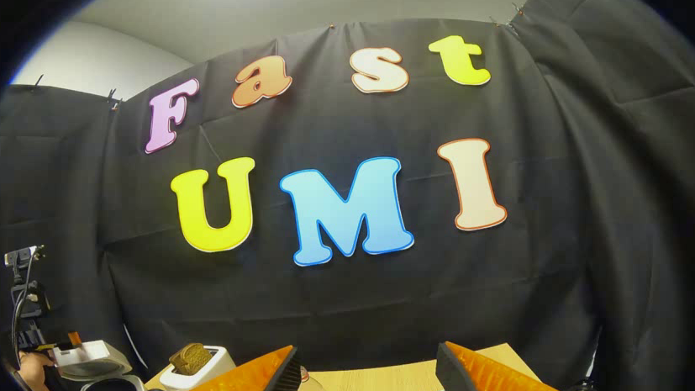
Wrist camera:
Input: Kindly provide the distance between pixel (421, 113) and pixel (577, 354). (in millimeters) No need to be exact. Answer in a sentence.
Output: The real-world distance between pixel (421, 113) and pixel (577, 354) is approximately 1067 millimetres.
Input: What's the distance from my viewpoint to pixel (164, 313) (millimeters)? No need to be exact. Answer in a sentence.
Output: Seen from the camera, pixel (164, 313) lies at a depth of 717 millimetres.
Input: Compute the depth of pixel (323, 375) in camera coordinates. (in millimeters) No need to be exact. Answer in a sentence.
Output: The distance between the lens and pixel (323, 375) is 577 millimetres.
Input: Is pixel (487, 223) more in the foreground than pixel (391, 87)?
Output: Yes
Input: please estimate depth for pixel (421, 113)
(in millimeters) No need to be exact. Answer in a sentence.
Output: The z-distance from the camera to pixel (421, 113) is 791 millimetres.
Input: In this picture, how far from the camera is pixel (577, 354) (millimeters)? No need to be exact. Answer in a sentence.
Output: Along the camera's viewing axis, pixel (577, 354) is 493 millimetres out.
